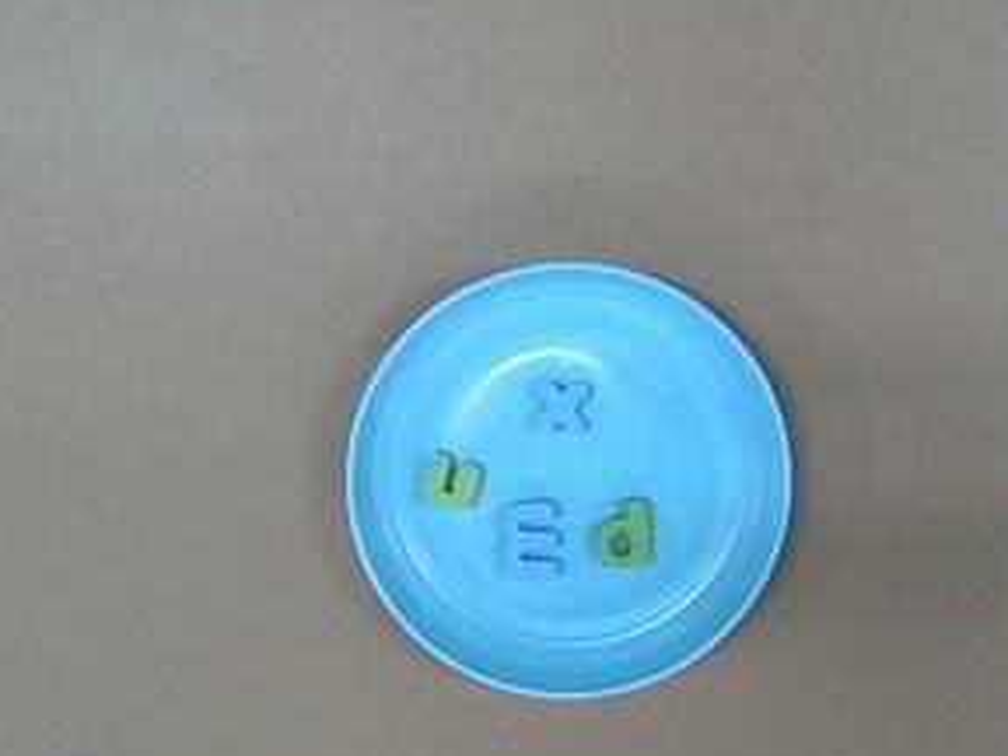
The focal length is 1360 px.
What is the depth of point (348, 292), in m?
0.621
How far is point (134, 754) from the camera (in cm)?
64.5
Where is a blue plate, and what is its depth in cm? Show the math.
Position in the image: (568, 463)
Endpoints: (348, 481), (789, 481)
Size in pixels = 789 − 348 = 441 px
Physical size ≈ 19.9 cm
Depth = focal length × physical size ÷ size in pixels = 1360 × 19.9 ÷ 441 = 61.4 cm
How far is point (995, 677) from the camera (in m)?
0.650
